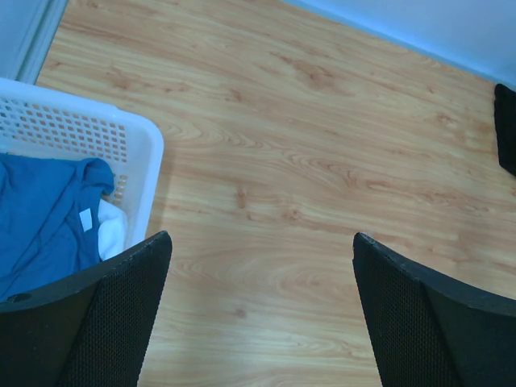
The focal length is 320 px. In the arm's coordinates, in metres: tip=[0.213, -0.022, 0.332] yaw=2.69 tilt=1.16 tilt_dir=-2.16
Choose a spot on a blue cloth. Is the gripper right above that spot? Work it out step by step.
Blue cloth: at (45, 243)
Where the gripper would land: (196, 270)
Error right in the picture ≈ -0.184 m
Error up in the picture ≈ 0.025 m
Picture right, in the arm's axes = (cos(yaw), sin(yaw)) = (cos(2.69), sin(2.69)) = (-0.900, 0.436)
Picture up, in the arm's axes = (-sin(yaw), cos(yaw)) = (-0.436, -0.900)
Move = error right · picture right + error up · picture up = -0.184 · (-0.900, 0.436) + 0.025 · (-0.436, -0.900) = (0.155, -0.103) m
New position = tip + move = (0.213, -0.022) + (0.155, -0.103) = (0.368, -0.125) m
Distance to move = √(0.155² + (-0.103)²) = 0.186 m
Lined up (within 0.02 m)? 0.186 ≥ 0.02, so no
